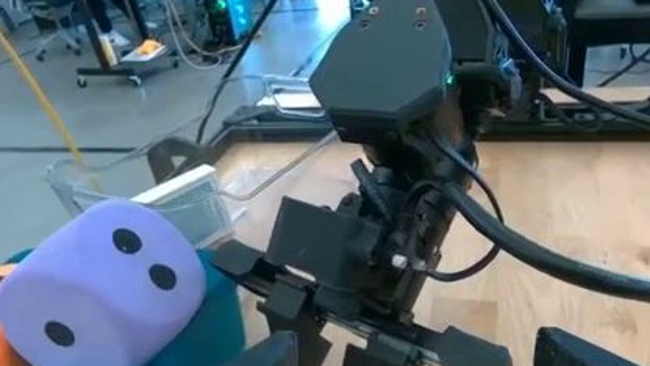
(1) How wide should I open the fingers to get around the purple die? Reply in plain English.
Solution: To fit around the purple die, the fingers should spread 10.2 centimetres.
